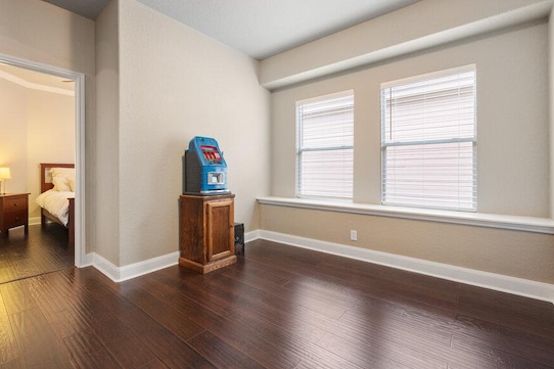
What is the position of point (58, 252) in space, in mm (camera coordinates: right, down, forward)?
(-2936, 915, 3344)

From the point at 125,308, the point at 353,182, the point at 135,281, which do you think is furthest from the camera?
the point at 353,182

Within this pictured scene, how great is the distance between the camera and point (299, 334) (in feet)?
6.08

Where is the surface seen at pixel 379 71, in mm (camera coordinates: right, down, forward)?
(1301, -1464, 3429)

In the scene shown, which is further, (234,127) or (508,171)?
(234,127)

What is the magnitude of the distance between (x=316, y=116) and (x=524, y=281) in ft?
9.69

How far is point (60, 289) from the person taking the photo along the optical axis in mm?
2338

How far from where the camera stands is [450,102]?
306 cm

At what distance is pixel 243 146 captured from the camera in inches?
158

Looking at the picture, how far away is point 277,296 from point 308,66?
2.99m

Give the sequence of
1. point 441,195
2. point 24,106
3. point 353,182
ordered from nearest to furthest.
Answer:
point 441,195 → point 353,182 → point 24,106

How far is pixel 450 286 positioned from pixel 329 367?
177 centimetres

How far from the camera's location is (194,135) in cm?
329

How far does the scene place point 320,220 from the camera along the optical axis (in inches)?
148

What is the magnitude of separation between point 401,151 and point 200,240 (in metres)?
2.65

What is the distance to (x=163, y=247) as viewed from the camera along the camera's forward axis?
2.99 meters

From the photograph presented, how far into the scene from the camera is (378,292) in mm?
2526

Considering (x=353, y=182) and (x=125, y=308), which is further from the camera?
(x=353, y=182)

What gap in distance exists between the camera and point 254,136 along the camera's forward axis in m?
4.22

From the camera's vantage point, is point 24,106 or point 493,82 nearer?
point 493,82

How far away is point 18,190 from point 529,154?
312 inches

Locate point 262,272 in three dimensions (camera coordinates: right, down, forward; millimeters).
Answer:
(-179, 966, 2933)

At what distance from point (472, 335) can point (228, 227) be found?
7.77 ft
